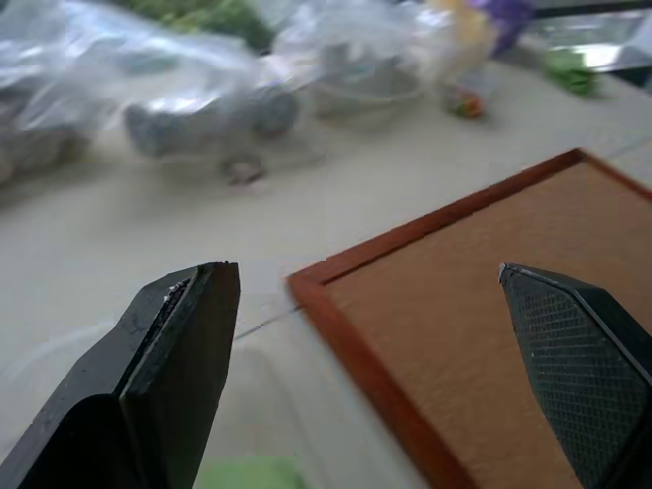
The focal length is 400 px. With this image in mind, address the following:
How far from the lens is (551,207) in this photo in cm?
38.6

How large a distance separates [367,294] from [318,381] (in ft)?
0.253

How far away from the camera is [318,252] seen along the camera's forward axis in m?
0.310

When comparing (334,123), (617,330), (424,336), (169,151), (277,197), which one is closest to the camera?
(617,330)

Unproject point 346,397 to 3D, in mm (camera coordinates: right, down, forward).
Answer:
(12, 90, 238)

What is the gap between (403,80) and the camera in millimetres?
388

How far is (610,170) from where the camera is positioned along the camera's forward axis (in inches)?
16.75

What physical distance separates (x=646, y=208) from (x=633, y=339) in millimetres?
436

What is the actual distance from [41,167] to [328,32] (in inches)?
10.60

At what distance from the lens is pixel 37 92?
0.321 metres

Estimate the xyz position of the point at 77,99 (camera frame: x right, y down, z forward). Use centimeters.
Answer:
(-19.3, -11.4, 30.8)

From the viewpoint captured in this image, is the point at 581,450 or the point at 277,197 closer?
the point at 581,450

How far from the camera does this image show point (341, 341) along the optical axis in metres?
0.262

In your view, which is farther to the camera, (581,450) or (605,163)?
(605,163)

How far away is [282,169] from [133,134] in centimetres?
12.9

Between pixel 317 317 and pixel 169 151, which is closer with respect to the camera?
pixel 317 317

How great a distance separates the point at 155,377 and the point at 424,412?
21.2 cm

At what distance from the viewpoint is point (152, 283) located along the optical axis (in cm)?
7.7

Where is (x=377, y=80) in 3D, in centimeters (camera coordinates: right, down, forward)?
(4.8, -15.6, 37.7)

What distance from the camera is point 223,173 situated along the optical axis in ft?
1.165

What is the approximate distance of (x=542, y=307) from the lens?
8.5 cm

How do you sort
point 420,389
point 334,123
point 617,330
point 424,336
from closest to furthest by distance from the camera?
1. point 617,330
2. point 420,389
3. point 424,336
4. point 334,123

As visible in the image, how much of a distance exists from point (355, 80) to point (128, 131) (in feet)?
0.665
